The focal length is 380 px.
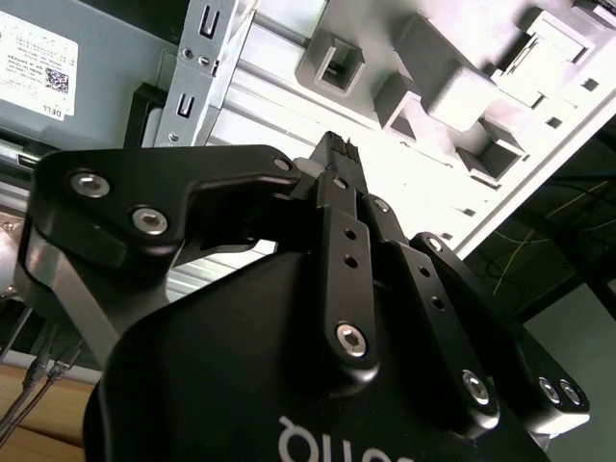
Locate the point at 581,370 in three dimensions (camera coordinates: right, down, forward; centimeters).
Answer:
(112.8, 57.4, 154.0)

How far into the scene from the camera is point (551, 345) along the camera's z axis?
5.538 feet

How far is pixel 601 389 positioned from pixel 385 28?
175.5 centimetres

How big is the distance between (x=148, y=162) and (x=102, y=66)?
0.12 metres

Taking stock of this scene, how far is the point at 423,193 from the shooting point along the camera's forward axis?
41.4 centimetres

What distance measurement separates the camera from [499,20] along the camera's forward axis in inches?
11.70

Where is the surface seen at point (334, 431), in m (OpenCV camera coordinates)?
(0.005, 0.033, 0.062)

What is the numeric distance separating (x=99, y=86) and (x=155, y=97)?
0.099ft

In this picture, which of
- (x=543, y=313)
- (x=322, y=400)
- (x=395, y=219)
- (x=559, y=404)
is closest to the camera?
(x=322, y=400)

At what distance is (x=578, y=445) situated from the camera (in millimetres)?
1482

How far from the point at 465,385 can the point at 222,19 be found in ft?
0.49

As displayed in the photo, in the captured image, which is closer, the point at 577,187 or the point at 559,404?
the point at 559,404

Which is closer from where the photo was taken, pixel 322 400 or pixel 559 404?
pixel 322 400

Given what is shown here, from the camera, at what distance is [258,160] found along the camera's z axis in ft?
0.38

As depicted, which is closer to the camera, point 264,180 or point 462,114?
point 264,180

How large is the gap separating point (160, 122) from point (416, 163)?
0.914ft

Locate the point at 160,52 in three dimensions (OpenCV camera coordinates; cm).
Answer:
(-6.5, -8.0, 17.0)

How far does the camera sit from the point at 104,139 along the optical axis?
0.20m

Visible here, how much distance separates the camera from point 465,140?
36.5 cm

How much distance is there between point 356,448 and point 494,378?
55 millimetres

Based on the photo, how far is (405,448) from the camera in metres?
0.07

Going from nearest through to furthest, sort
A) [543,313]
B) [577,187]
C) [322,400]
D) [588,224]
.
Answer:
[322,400]
[577,187]
[588,224]
[543,313]

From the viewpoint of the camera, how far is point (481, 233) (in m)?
0.45
